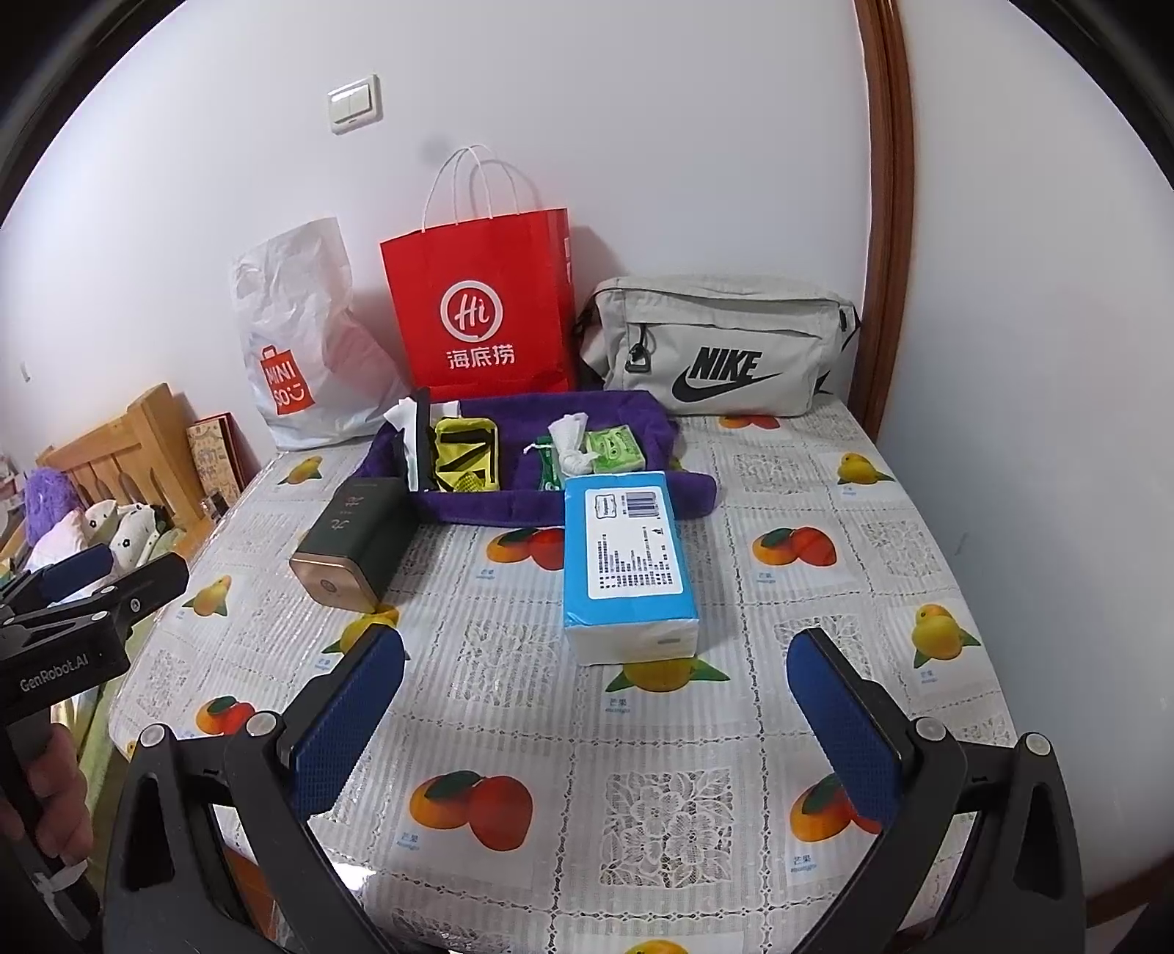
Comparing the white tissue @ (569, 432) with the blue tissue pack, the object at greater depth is the white tissue.
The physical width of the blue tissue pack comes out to 9 centimeters.
